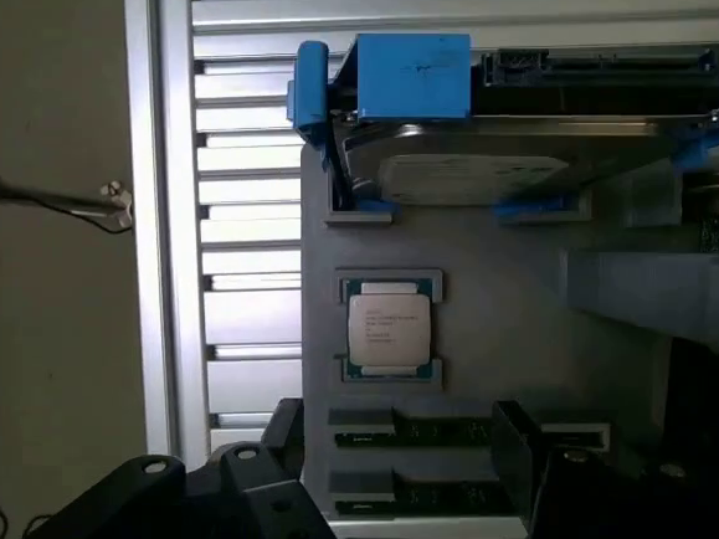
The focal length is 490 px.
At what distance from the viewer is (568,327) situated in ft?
0.876

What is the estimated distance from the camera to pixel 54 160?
1.117 metres

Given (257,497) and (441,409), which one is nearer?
(257,497)

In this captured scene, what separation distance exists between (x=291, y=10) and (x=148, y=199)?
0.431 ft

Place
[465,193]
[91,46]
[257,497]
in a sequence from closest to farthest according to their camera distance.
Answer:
[257,497] < [465,193] < [91,46]

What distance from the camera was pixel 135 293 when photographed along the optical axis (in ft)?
3.646

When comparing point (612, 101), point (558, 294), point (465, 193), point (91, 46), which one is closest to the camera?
point (612, 101)

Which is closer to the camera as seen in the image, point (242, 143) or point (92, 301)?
point (242, 143)

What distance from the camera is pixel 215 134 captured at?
0.274m

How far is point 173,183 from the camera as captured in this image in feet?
0.901

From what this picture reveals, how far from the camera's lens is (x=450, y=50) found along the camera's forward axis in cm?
11.1

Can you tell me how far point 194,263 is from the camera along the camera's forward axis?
0.901 ft

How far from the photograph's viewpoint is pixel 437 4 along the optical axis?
0.268 m

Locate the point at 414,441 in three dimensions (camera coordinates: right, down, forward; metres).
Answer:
(0.028, 0.088, 0.249)

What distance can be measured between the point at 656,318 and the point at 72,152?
1.244 m

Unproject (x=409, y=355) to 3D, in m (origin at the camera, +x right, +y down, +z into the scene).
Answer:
(0.026, 0.045, 0.254)

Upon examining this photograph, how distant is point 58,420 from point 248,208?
1.146m

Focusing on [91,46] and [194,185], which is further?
[91,46]

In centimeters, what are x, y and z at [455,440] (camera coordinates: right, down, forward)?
(4.9, 8.8, 25.1)

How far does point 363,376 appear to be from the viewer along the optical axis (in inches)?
10.16

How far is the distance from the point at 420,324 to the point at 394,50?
0.538ft

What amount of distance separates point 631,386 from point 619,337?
29 mm

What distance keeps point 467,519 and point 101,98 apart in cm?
118.6
